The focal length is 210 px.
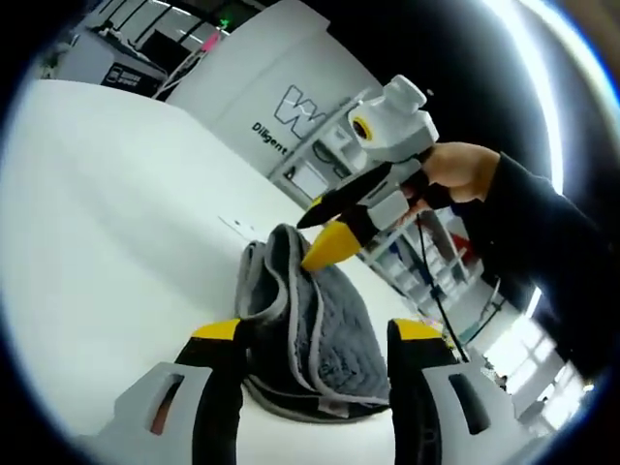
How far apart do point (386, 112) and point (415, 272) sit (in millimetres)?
4011

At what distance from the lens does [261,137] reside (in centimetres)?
226.4

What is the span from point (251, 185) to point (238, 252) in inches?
14.30

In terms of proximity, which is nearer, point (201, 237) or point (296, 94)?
point (201, 237)

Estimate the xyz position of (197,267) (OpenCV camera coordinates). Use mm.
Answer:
(-107, 33, 167)

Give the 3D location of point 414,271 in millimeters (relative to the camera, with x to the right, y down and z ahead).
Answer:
(1946, 774, 3590)

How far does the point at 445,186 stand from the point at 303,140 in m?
2.476

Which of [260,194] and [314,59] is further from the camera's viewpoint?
[314,59]

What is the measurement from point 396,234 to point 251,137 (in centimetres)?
215.7

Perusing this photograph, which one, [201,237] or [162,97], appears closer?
[201,237]

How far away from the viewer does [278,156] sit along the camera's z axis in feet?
7.915

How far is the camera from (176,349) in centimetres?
9.2

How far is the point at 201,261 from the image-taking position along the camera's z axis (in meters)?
0.178

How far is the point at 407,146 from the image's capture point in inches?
6.36

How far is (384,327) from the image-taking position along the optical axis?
45.1cm

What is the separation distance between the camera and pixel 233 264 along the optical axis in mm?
219

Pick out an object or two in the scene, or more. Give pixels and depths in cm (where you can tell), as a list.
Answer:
- dark sleeve [547,242]
- white table [116,213]
- folded grey towel [315,325]: 12.7 cm

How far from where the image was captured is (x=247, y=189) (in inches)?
19.57
